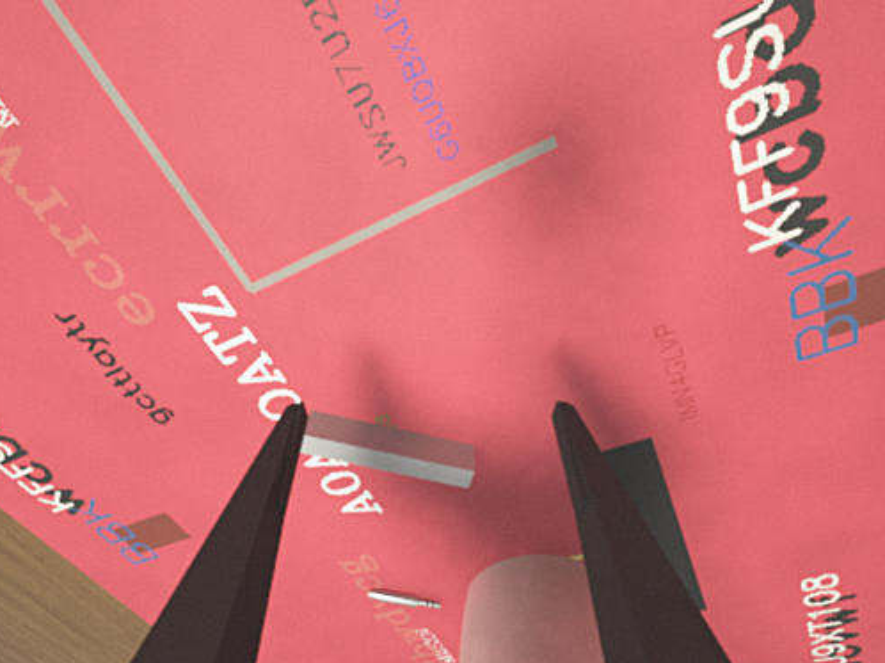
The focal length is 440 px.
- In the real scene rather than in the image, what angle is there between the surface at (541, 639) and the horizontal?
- 87 deg
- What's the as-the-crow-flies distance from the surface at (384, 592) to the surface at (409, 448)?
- 11.8 cm
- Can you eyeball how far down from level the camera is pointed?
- 63 deg
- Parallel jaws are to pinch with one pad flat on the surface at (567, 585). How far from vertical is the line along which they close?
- 83 deg
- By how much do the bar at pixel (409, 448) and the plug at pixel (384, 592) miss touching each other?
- 10.7 cm
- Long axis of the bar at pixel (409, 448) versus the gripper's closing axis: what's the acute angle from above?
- 13 deg
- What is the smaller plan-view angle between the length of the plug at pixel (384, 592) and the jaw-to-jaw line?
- 11 deg
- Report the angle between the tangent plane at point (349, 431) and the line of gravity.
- 0 deg
